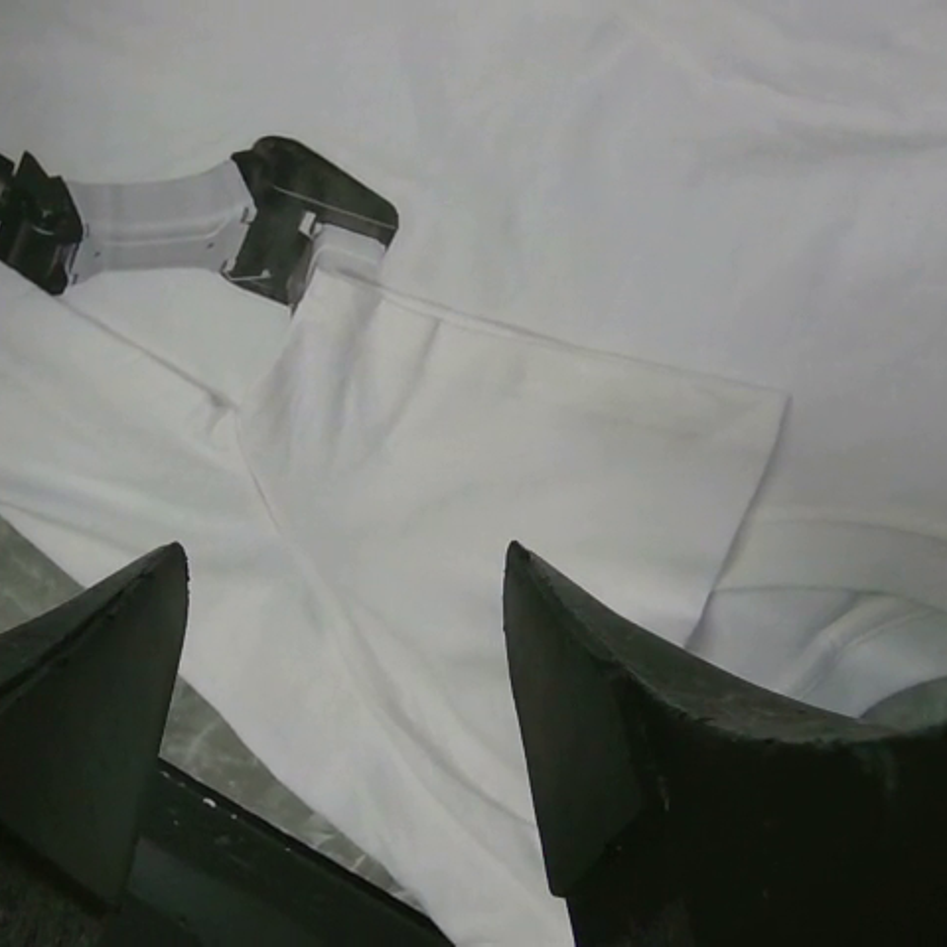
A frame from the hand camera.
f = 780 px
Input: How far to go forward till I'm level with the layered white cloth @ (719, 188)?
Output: 15.5cm
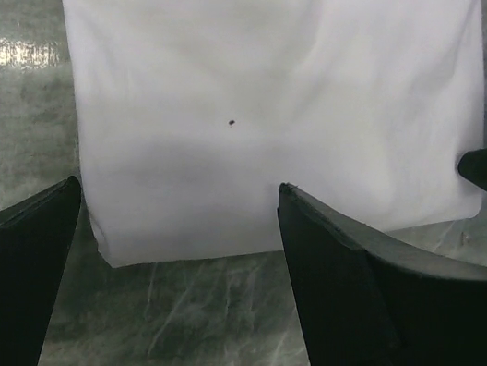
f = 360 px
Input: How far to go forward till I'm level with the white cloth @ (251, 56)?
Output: 6.0cm
